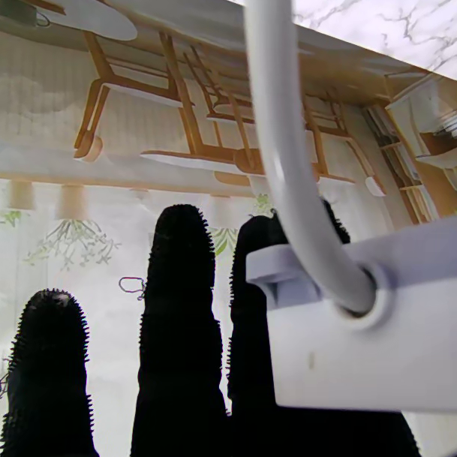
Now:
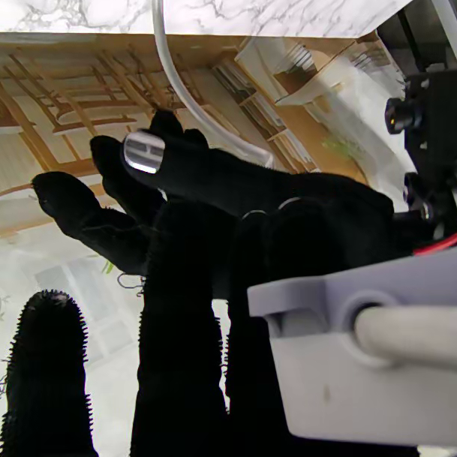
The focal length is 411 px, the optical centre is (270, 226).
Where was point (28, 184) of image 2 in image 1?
[172, 153]
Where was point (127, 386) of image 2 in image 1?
hidden
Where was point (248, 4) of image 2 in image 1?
[441, 31]
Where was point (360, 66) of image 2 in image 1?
out of view
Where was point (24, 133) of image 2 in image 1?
[182, 109]
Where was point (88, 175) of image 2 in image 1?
[225, 163]
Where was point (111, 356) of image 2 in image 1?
hidden
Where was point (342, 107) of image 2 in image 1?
out of view
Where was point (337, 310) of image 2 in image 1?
moved
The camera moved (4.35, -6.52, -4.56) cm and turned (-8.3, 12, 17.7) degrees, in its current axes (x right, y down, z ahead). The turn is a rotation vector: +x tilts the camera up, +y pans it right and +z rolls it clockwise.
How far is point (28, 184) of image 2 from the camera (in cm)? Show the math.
In image 1: (172, 153)
Lens distortion: small
With the camera's turn undone = (172, 153) rotated by (8.3, -12, -17.7) degrees = (41, 133)
Parallax in y = 133 − 184 = -51 px
Pixels from centre = 133 − 226 = -93 px
Depth = (focal length × move down − pixels from centre × move ahead) / parallax = (411 × (-6.52) − (-93) × (-4.56)) / (-51) = (-2679.72 − 424.08) / (-51) = -3103.8 / (-51) = 60.9 cm
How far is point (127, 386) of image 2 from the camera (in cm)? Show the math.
In image 1: hidden, so can't triangulate
Estimated depth ≈ 56.0 cm
